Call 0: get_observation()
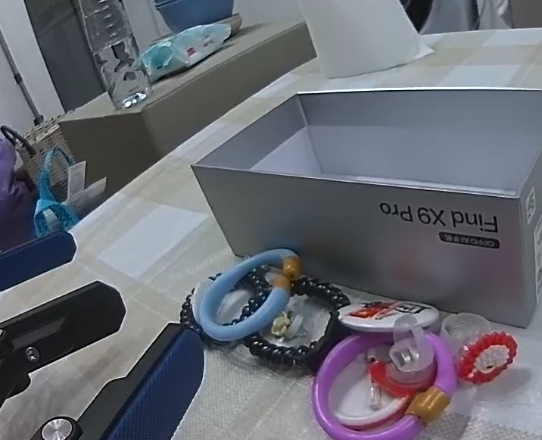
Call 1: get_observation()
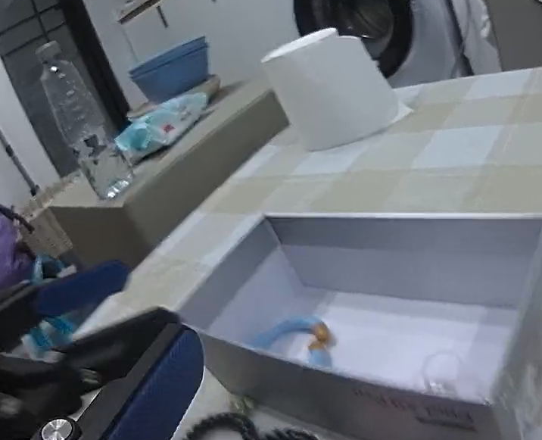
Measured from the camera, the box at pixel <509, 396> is 133 mm away.
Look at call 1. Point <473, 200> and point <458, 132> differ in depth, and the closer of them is point <473, 200>.
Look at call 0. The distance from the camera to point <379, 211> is 180 mm.
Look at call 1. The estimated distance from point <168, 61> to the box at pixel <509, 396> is 774 mm.
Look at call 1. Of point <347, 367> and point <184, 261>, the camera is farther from point <184, 261>.
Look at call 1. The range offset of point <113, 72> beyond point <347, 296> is 2047 mm.
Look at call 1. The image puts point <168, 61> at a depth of 779 mm.
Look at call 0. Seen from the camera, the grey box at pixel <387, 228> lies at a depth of 182 mm.
